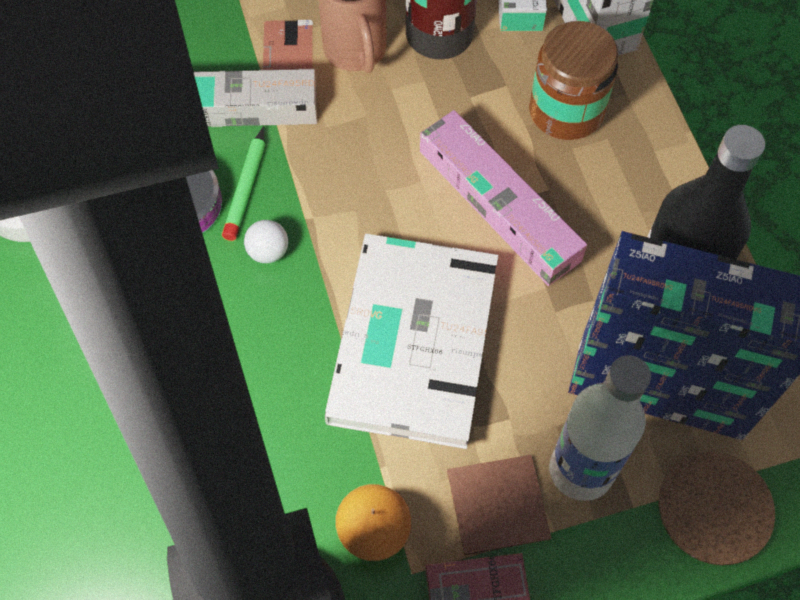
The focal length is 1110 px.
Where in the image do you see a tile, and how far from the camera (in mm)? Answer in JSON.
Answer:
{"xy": [498, 504], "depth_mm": 1002}

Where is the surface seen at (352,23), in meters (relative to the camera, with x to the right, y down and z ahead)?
(-0.049, -0.284, 1.145)

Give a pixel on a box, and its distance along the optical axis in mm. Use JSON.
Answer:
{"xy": [258, 97], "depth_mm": 1156}

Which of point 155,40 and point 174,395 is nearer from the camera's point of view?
point 155,40

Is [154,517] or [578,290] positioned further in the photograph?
[578,290]

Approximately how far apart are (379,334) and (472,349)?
0.089 metres

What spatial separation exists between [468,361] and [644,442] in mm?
179

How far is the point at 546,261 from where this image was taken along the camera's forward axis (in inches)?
42.24

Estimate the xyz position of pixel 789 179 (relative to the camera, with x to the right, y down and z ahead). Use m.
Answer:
(0.731, -0.226, 2.088)

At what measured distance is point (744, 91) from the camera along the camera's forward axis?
2176 millimetres

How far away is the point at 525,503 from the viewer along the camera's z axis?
39.48 inches

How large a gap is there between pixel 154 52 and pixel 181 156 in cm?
4.5

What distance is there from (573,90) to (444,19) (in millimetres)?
165

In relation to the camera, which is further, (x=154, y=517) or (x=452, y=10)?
(x=452, y=10)

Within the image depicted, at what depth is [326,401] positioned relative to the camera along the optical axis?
1.050m

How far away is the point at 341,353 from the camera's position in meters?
1.045

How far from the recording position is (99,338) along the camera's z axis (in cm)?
53.7

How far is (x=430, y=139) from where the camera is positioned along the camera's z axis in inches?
44.62

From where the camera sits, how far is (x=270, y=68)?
3.989 ft
